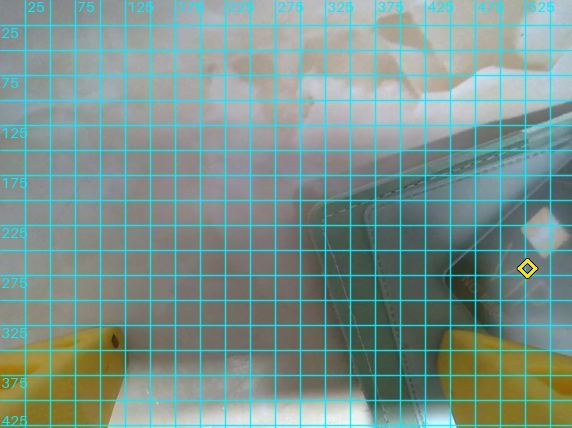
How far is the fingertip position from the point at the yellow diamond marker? Approximately 67 mm.
